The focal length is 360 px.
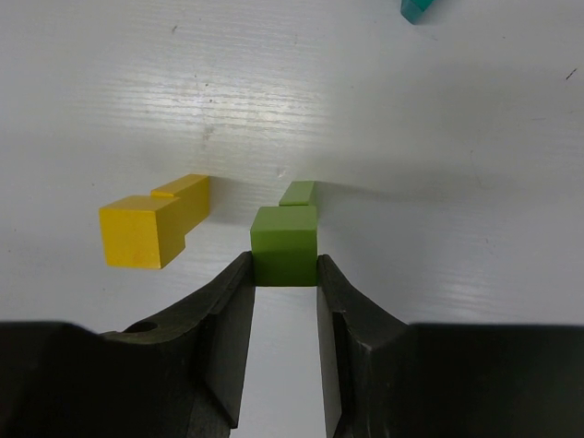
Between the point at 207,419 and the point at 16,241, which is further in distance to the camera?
the point at 16,241

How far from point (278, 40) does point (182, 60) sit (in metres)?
0.054

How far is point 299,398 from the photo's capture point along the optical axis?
0.812 ft

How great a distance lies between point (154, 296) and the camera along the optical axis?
0.239 m

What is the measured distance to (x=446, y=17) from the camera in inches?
6.82

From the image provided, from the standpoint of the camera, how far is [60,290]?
0.248m

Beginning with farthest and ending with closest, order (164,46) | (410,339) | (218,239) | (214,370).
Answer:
(218,239) > (164,46) > (214,370) > (410,339)

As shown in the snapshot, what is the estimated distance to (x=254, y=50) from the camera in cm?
18.9

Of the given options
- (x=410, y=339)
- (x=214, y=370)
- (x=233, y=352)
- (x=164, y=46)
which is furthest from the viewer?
(x=164, y=46)

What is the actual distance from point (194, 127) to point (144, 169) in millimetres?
41

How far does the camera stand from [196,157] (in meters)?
0.209

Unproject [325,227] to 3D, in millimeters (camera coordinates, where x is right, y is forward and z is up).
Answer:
(19, 211, -5)

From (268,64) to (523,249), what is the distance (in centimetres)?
17.4

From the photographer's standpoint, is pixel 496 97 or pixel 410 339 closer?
pixel 410 339

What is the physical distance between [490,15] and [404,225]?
0.370 ft

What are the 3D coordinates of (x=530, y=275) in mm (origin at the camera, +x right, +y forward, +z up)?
(137, 203, -32)

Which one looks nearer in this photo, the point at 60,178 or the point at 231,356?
the point at 231,356

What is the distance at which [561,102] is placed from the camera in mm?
177

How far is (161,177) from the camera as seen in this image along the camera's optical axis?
0.216 metres

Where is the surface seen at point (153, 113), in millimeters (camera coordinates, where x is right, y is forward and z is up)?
(-79, 206, 60)

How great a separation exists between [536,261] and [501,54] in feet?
0.374

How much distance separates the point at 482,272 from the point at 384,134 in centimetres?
9.9

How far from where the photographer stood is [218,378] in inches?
3.08
